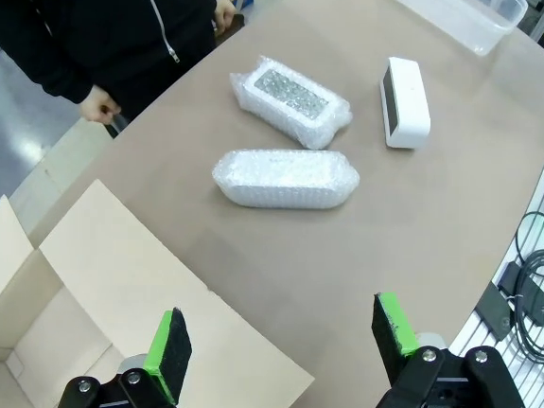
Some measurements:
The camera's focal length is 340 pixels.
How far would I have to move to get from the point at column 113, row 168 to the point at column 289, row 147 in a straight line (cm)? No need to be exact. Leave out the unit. 28
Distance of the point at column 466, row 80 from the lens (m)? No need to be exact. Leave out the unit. 0.54
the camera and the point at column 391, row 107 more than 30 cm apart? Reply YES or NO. YES
